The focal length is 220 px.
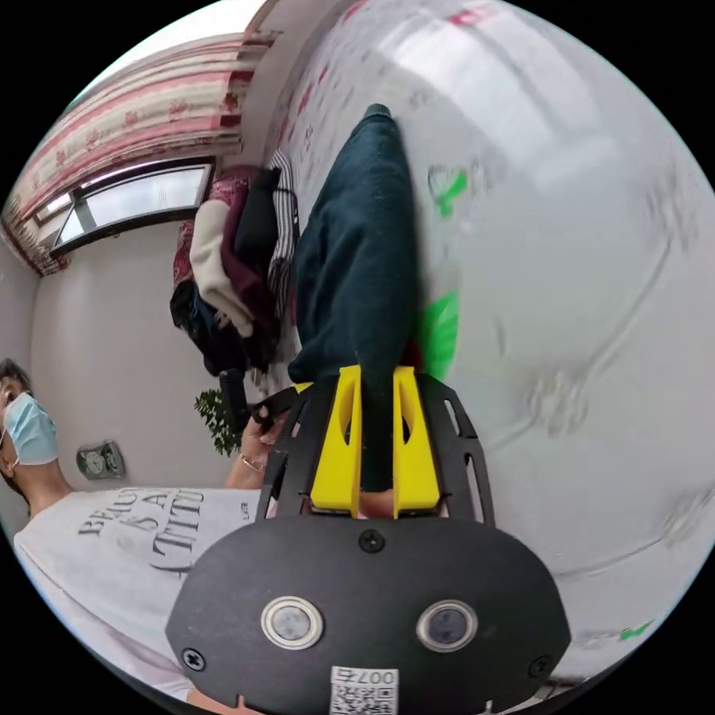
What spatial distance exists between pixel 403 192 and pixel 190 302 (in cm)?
67.6

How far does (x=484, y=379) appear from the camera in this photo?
10.6cm

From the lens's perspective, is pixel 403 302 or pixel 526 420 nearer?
pixel 526 420

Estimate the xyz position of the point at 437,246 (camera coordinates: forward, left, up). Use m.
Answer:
(0.127, -0.051, 0.072)

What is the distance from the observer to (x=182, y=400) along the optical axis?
1.210m

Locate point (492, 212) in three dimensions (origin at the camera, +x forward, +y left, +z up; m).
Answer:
(0.091, -0.072, 0.080)

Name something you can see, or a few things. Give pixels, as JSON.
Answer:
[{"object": "square code sticker", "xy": [364, 694]}]

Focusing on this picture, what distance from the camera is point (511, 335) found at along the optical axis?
9.2 centimetres

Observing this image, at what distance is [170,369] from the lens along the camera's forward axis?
1.188 m

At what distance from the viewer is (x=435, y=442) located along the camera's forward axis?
0.072 meters

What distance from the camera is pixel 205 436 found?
4.110 ft

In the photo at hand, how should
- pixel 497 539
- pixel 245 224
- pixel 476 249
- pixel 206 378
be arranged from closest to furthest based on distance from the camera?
pixel 497 539 < pixel 476 249 < pixel 245 224 < pixel 206 378

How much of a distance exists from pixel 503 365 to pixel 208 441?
1.707m

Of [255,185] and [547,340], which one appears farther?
[255,185]

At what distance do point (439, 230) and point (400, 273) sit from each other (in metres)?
0.044

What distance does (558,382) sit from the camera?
73 mm

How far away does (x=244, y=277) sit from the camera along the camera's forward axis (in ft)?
1.381

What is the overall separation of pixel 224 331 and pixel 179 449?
4.010 feet
